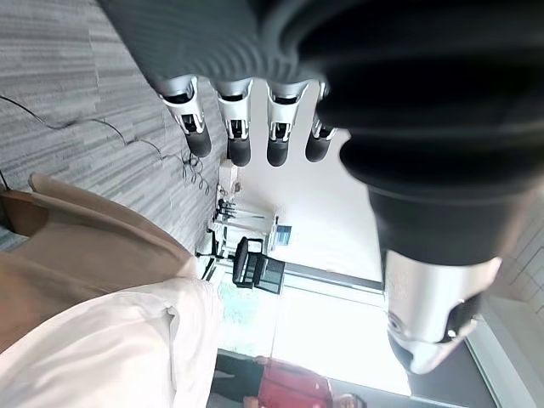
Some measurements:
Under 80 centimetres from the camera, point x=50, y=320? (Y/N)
Y

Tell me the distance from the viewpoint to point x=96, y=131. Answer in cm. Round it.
97 centimetres.

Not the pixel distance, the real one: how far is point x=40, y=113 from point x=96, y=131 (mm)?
Close to 209 millimetres.

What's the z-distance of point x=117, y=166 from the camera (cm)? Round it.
Close to 111 centimetres.

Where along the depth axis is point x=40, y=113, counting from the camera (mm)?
Depth: 764 millimetres.

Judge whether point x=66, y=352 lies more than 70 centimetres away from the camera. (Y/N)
N

